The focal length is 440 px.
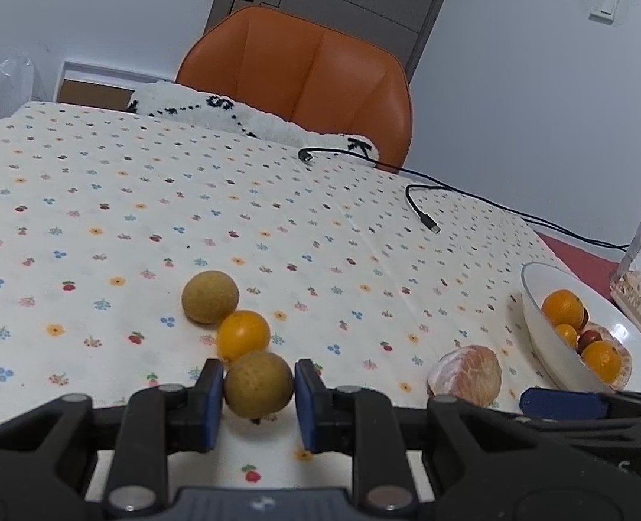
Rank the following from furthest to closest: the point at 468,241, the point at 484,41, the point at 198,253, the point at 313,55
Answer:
the point at 484,41, the point at 313,55, the point at 468,241, the point at 198,253

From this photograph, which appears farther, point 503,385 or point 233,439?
point 503,385

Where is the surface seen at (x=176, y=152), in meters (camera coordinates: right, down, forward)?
(-0.130, -0.100, 0.380)

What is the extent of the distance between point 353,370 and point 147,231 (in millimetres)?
149

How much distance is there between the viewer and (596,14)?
3.143 feet

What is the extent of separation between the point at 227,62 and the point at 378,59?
318 millimetres

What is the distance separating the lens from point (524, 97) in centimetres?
124.3

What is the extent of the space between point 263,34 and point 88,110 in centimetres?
53.9

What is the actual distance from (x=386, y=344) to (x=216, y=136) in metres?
0.31

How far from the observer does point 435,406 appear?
0.336 ft

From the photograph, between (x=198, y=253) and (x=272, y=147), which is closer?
(x=198, y=253)

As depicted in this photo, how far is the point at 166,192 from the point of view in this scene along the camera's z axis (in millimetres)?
310

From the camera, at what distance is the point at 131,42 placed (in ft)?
4.50

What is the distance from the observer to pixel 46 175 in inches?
10.46

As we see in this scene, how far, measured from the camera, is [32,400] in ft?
0.44

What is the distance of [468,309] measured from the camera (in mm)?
338

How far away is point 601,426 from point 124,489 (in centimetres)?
16.0

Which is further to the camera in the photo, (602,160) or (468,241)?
(602,160)

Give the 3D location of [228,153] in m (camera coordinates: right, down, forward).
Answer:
(-0.090, -0.107, 0.424)

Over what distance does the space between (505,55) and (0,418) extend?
161.4 centimetres

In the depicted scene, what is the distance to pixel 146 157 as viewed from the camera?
0.35 m

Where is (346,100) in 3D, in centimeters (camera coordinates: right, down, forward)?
(6.0, -33.1, 87.5)

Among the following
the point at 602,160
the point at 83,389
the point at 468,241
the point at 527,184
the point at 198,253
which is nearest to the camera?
the point at 83,389
